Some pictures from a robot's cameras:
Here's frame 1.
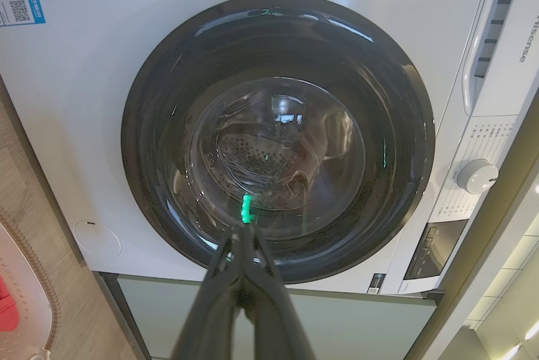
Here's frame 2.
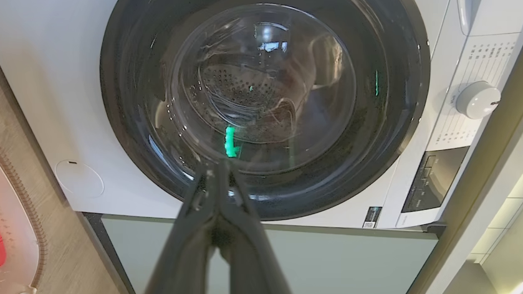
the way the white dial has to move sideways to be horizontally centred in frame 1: left.
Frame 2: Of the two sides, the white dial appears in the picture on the right.
